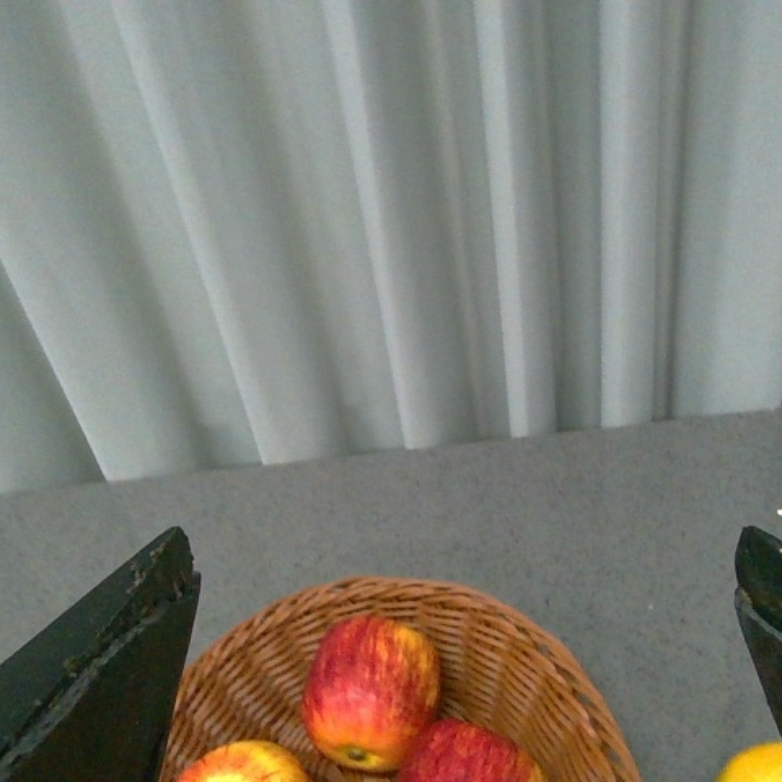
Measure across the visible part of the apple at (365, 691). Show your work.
Real span ~ 6.5 cm
Edge pixels: (308, 673), (434, 714)
Span in the image = sqrt((434 - 308)**2 + (714 - 673)**2) = 133 px
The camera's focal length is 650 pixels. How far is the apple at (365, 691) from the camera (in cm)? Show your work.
Distance from the camera = focal length * real span / span in the image = 650 * 6.5 / 133 = 31.8 cm
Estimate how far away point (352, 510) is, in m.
0.550
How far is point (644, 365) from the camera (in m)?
0.570
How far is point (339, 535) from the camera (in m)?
0.526
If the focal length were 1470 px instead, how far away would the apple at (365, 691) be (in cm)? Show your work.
Distance from the camera = focal length * real span / span in the image = 1470 * 6.5 / 133 = 71.8 cm
